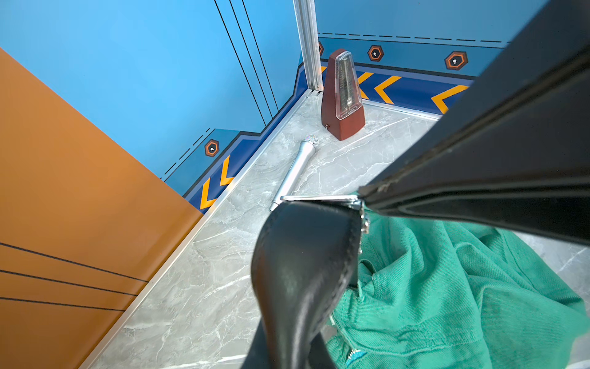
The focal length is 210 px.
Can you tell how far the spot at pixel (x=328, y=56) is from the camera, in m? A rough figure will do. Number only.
0.70
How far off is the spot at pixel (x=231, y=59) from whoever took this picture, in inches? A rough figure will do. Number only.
20
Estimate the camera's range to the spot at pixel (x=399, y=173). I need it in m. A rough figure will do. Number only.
0.08
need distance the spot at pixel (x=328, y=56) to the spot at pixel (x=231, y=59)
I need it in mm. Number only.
354
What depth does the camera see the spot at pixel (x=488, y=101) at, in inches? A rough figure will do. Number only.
2
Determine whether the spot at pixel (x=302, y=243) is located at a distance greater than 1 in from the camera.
yes
